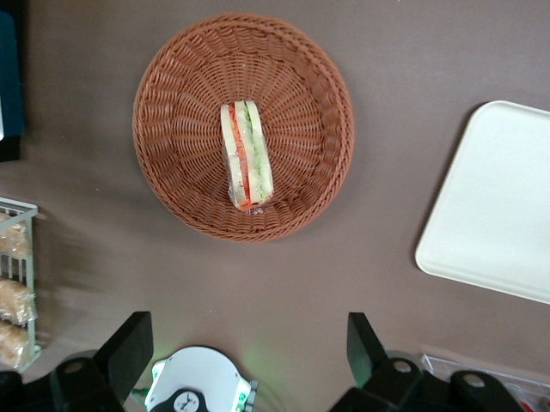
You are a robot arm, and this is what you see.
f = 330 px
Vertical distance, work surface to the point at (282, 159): 0.016 m
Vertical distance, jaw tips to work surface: 0.356 m
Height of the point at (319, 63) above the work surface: 0.058 m
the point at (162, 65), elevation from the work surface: 0.050 m
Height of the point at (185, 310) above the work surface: 0.000 m
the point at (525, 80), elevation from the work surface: 0.000 m
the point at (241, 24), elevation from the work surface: 0.055 m
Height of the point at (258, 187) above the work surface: 0.113 m
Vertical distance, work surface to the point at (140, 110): 0.053 m
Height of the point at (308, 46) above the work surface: 0.051 m
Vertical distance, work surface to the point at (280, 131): 0.018 m
